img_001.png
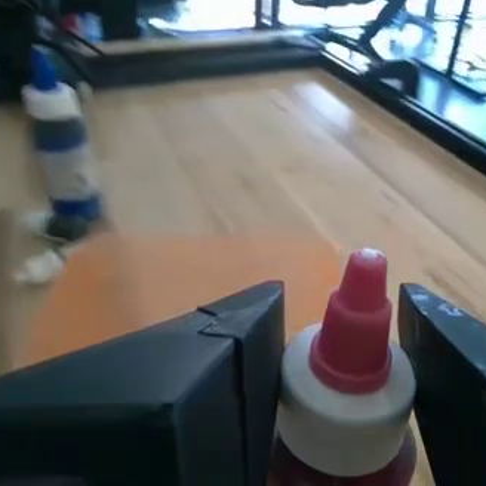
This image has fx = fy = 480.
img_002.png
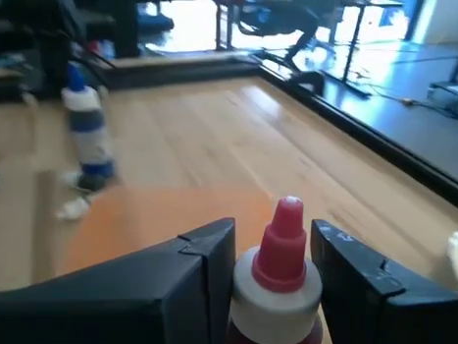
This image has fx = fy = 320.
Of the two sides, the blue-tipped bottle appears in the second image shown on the left.
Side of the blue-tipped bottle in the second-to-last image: left.
